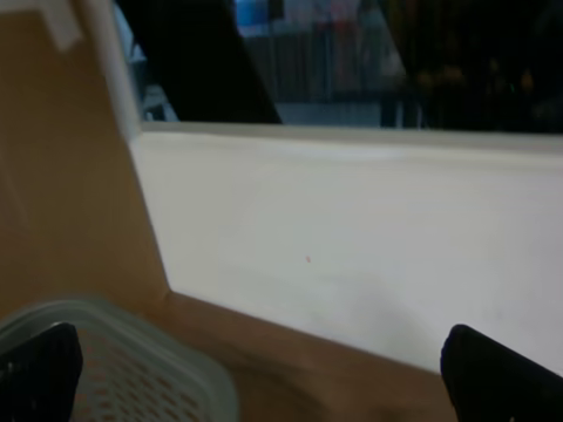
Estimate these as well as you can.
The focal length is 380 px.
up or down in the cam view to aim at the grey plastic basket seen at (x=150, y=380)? Down
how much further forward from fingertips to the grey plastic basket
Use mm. 200 millimeters
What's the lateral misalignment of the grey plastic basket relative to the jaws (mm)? Left 109 millimeters
